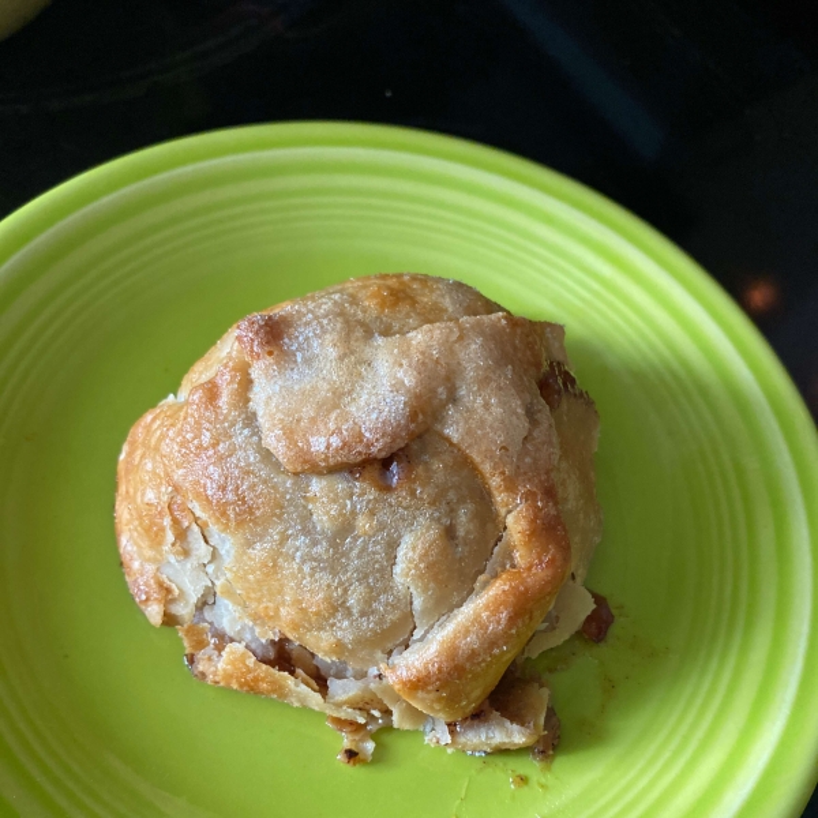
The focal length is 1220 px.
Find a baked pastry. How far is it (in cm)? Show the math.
Position in the image: (370, 513)
Opposite edges: (124, 447), (586, 566)
Size in the image = sqrt((586 - 124)^2 + (566 - 447)^2) = 477 px
Real size: about 9.2 cm
Depth = focal length * real size / size in the image = 1220 * 9.2 / 477 = 23.5 cm
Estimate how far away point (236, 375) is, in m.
0.24
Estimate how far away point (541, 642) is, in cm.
25.0
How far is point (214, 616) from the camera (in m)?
0.25
